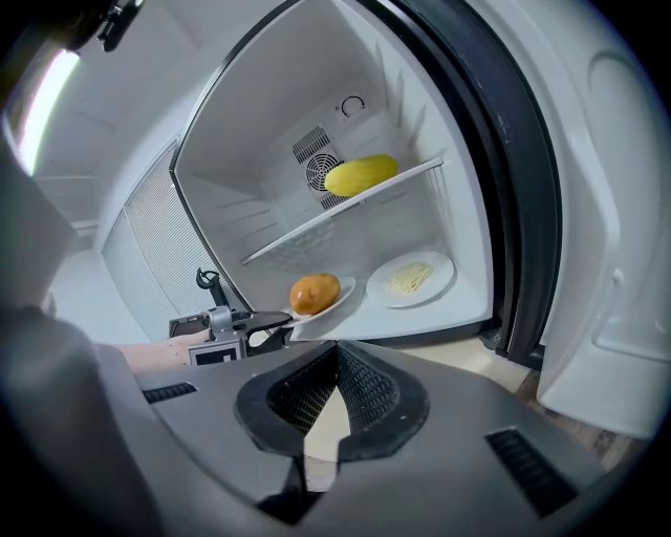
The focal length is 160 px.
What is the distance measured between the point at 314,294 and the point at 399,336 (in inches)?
5.62

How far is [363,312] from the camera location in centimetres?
25.0

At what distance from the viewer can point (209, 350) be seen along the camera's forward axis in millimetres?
116

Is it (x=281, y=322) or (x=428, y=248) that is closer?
(x=281, y=322)

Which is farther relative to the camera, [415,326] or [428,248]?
[428,248]

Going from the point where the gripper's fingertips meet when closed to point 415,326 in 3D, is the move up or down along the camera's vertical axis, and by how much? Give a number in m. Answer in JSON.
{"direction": "down", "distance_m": 0.024}

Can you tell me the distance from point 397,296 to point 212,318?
25.2cm

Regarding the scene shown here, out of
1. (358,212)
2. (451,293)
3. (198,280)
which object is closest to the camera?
(451,293)

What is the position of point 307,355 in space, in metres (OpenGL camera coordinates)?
(-0.017, -0.050, -0.081)

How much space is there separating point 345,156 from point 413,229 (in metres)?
0.199

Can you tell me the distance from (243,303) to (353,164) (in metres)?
0.308

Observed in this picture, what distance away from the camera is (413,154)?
0.687 feet

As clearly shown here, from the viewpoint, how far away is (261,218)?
13.81 inches

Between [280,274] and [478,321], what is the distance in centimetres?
36.6

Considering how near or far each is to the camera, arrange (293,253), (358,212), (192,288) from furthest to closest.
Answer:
(192,288), (293,253), (358,212)

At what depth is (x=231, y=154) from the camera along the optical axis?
248mm

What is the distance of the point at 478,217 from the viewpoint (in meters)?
0.099

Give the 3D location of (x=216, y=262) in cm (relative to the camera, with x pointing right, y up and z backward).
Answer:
(-22.4, 0.4, -25.2)

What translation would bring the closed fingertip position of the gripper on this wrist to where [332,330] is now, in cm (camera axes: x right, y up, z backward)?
(-0.1, -5.6, -14.5)

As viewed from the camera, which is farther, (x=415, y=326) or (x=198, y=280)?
(x=198, y=280)

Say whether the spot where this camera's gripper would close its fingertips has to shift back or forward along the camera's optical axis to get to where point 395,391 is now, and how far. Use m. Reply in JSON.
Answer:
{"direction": "back", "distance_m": 0.054}

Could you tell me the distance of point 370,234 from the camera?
13.42 inches

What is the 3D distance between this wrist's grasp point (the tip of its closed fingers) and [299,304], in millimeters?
155

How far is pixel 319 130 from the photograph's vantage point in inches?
10.55

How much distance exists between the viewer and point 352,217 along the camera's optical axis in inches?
13.38

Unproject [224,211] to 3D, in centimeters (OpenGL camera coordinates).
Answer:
(-22.8, 10.9, -27.2)

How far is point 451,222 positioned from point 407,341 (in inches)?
6.43
